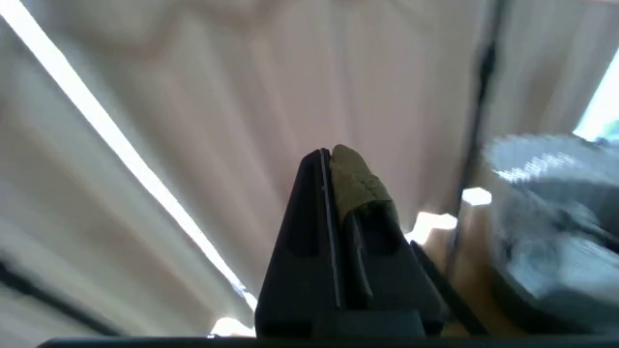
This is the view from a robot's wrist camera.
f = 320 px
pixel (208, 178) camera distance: 0.67m
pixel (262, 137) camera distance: 0.63m
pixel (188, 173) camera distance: 0.62m
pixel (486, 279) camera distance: 1.01m
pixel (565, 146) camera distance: 0.78m
